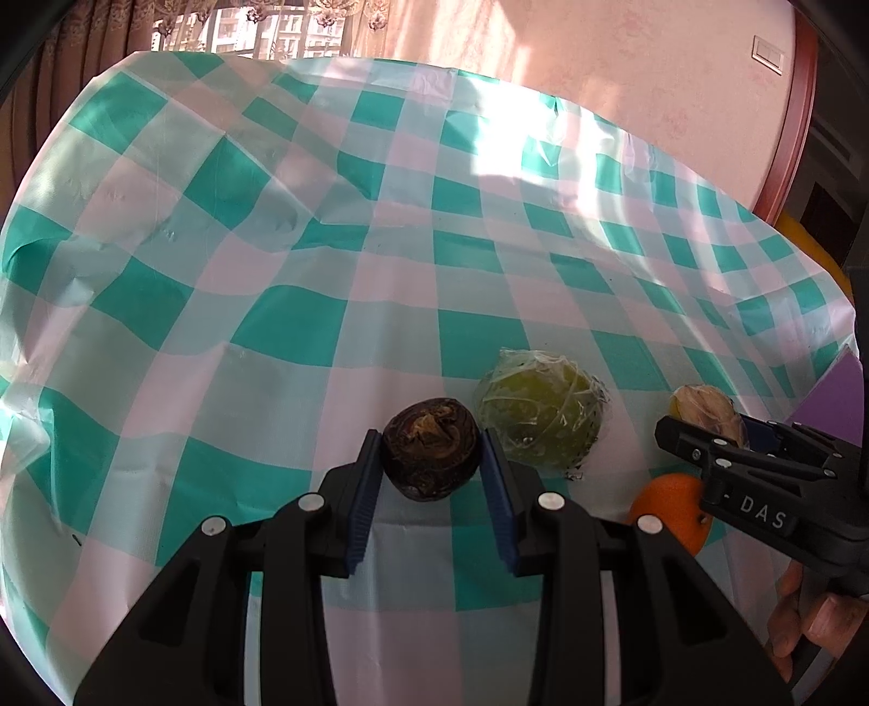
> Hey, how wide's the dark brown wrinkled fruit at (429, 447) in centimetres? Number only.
3.6
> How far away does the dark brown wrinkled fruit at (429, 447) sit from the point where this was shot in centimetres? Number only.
10.8
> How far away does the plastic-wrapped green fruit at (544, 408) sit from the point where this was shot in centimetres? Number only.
12.9
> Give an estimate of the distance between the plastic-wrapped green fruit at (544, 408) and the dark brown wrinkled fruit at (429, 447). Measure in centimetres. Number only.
5.1
